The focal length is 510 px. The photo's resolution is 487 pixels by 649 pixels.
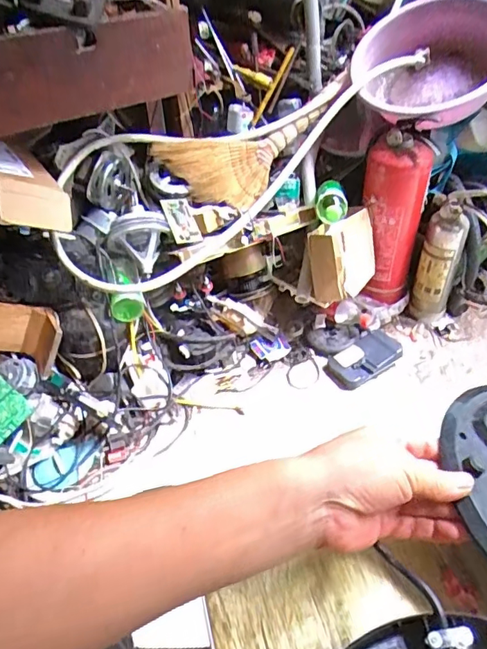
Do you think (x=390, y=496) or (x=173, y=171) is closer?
(x=390, y=496)

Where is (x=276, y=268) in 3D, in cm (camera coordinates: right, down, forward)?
(8.1, -13.6, 125.7)

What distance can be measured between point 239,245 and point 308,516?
2.838ft

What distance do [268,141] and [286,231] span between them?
0.700 ft

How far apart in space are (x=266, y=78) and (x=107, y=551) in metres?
1.252

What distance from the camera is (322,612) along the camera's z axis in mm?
379

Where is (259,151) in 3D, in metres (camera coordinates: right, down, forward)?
(0.038, -0.401, 1.188)

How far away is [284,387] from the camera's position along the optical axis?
3.936 ft

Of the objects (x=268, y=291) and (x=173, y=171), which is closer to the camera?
(x=173, y=171)

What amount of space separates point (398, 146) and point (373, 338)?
0.452 meters

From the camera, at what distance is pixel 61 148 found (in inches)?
39.82

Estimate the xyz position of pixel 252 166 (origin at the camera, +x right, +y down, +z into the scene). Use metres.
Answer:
(0.020, -0.370, 1.198)

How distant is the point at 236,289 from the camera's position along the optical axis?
122.5 cm

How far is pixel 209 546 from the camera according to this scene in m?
0.306

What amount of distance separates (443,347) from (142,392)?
2.456 feet

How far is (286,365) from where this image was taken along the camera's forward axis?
124.5 cm

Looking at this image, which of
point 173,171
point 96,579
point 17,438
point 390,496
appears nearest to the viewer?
point 96,579

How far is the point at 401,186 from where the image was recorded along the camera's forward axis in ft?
3.816

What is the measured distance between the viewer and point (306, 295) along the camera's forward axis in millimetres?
1190

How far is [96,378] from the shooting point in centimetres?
114.1

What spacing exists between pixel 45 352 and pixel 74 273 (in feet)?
0.645

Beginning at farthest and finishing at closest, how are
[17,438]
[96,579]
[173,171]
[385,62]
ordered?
[385,62] > [173,171] > [17,438] > [96,579]

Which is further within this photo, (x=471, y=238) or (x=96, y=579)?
(x=471, y=238)
